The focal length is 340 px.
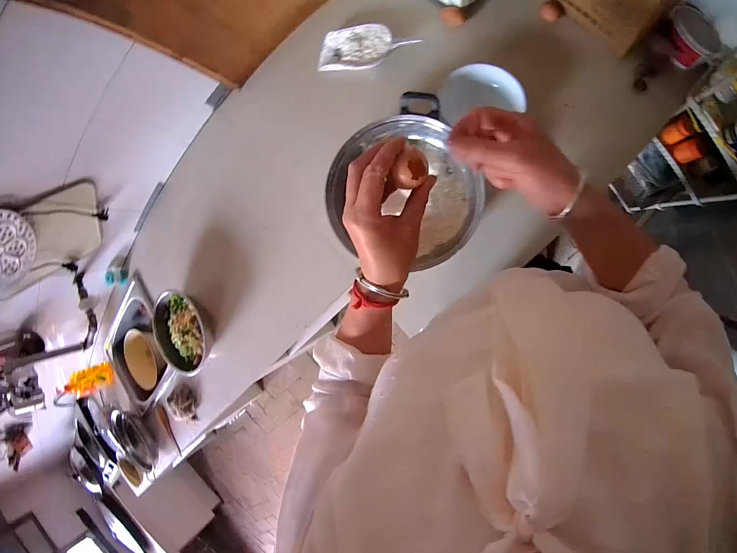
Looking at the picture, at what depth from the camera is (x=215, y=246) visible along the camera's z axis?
31.56 inches

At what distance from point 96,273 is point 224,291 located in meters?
0.515

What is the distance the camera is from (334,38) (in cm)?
61.1

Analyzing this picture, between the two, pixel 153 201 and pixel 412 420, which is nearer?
pixel 412 420

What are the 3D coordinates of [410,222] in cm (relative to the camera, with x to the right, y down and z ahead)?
(3.9, -5.1, 31.1)

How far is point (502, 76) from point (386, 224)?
0.398m

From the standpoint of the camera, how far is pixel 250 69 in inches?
26.64

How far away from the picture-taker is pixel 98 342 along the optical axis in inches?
43.53

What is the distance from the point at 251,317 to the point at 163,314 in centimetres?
27.8

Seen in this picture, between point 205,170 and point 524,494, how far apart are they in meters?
0.914

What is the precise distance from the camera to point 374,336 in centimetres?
36.0

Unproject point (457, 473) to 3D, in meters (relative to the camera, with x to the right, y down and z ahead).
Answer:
(0.053, 0.122, 0.176)

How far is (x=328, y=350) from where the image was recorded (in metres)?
0.374

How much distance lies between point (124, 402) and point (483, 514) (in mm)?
1433

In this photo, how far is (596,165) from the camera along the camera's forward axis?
519 millimetres

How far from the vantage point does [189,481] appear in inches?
71.62

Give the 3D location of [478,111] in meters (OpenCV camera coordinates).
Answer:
(0.099, -0.153, 0.270)

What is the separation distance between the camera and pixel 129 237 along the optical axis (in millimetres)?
859

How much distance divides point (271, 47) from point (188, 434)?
45.30 inches
